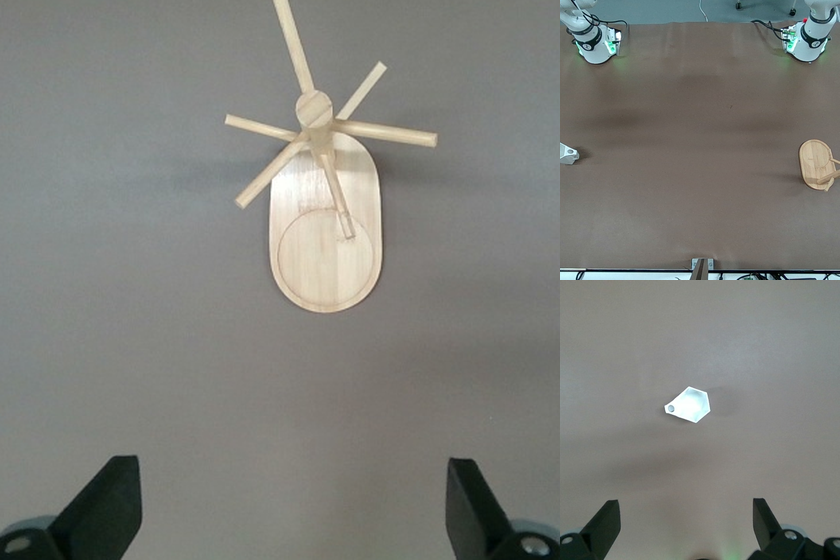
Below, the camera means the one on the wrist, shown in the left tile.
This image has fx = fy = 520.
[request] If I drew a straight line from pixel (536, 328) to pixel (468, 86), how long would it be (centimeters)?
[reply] Around 31.2 centimeters.
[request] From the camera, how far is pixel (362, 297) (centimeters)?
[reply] It's about 64.3 centimeters away.
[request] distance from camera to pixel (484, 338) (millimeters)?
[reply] That's 643 millimeters.
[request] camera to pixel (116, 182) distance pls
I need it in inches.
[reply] Close to 26.4 inches.
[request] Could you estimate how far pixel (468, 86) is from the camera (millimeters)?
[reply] Somewhere near 611 millimeters.
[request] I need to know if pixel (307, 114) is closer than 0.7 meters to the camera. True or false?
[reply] true
